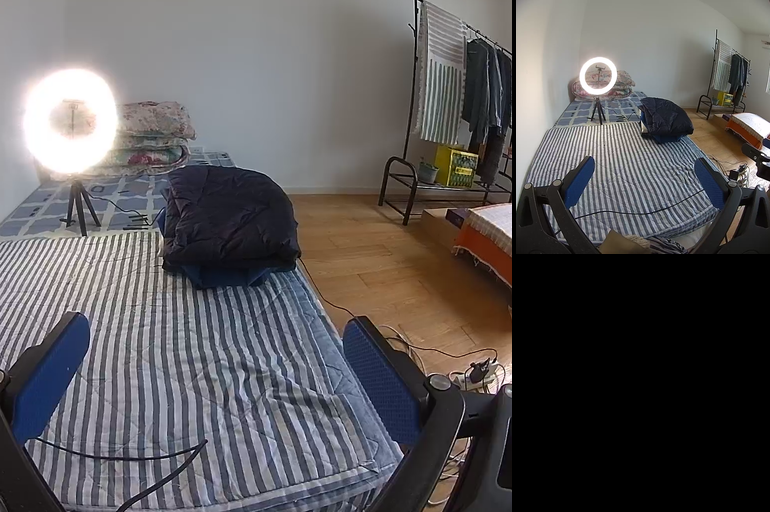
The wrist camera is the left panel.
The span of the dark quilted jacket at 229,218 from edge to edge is two hundred eighty-six millimetres.
